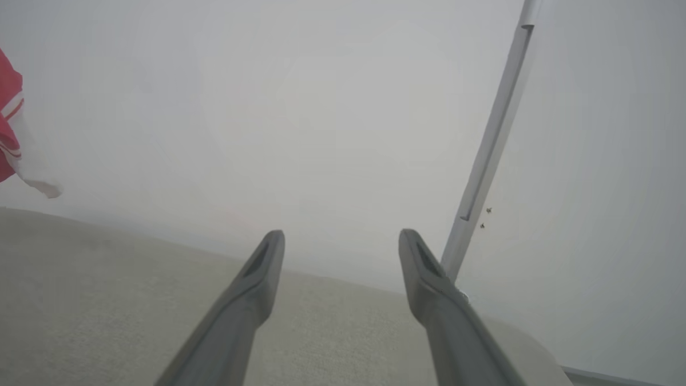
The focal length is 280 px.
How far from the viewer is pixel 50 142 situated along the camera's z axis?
602 millimetres

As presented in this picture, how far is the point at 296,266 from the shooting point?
656mm

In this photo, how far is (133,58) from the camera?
0.532 meters

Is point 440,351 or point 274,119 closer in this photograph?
point 440,351

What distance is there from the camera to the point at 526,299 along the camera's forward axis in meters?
0.699

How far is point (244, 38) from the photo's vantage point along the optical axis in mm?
510

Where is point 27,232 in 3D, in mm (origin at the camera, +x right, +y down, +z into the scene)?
(-526, 67, 435)

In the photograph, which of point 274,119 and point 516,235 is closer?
point 274,119

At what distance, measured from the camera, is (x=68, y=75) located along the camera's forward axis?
1.804ft

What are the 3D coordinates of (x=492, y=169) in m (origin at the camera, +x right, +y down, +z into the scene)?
(0.312, -0.048, 0.595)

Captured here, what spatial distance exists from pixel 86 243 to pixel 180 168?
0.730ft

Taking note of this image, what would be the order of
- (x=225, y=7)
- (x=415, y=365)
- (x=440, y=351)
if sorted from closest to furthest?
1. (x=440, y=351)
2. (x=415, y=365)
3. (x=225, y=7)

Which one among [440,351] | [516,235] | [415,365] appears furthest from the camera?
[516,235]

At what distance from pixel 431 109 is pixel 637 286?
0.671 m

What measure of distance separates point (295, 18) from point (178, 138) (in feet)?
1.105

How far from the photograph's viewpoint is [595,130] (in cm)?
56.0

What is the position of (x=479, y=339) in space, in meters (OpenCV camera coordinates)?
(0.030, 0.033, 0.064)

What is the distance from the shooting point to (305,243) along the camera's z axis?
639 mm

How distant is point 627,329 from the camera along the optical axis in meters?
0.699

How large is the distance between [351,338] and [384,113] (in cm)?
38.5

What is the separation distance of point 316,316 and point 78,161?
65.9 centimetres

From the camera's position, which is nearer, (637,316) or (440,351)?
(440,351)

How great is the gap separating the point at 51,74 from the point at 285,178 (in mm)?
548
